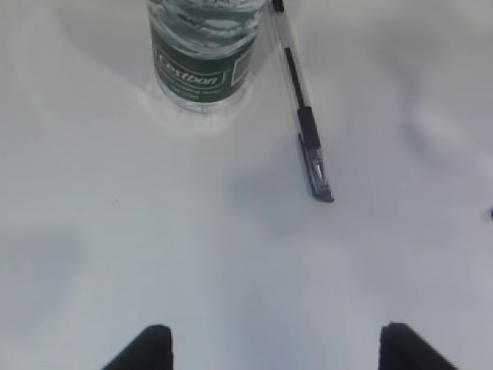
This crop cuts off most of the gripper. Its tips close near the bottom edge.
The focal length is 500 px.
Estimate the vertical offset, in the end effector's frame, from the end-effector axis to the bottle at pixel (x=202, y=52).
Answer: 6.4 cm up.
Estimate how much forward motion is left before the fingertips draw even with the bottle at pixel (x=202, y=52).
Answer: Approximately 17.1 cm.
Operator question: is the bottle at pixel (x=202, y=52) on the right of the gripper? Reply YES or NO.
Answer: NO
